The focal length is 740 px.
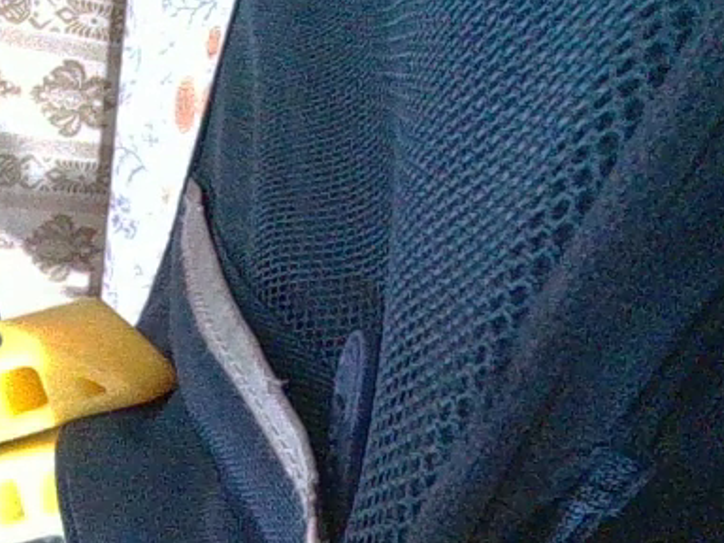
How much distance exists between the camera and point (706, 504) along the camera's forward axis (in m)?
0.10

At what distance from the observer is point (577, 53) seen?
0.08 m

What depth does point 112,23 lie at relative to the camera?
0.68m

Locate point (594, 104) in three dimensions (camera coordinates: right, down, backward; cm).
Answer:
(2.3, -1.7, -7.6)

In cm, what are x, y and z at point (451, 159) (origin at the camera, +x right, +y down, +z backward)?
(1.1, -1.4, -9.1)

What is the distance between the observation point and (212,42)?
487mm

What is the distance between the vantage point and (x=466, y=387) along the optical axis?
7.8 cm

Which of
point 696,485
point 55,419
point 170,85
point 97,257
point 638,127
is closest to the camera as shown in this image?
point 638,127

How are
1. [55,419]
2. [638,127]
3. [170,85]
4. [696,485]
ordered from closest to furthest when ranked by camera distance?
[638,127] < [696,485] < [55,419] < [170,85]

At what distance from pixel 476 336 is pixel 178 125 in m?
0.48

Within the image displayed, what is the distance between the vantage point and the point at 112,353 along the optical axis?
16.2 centimetres

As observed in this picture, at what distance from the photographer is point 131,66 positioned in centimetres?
61.0

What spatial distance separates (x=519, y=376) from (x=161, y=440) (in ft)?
0.32

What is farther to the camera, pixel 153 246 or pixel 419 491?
pixel 153 246

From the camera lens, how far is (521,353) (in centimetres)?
7.4

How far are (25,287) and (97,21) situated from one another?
256mm

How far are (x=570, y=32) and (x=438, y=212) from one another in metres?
0.02

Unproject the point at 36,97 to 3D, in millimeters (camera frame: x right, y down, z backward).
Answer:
(-291, -155, -666)

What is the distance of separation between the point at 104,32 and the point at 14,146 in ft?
0.43

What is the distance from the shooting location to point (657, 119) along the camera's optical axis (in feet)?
0.23

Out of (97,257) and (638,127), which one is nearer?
(638,127)

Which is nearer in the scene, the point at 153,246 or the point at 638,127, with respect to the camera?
the point at 638,127
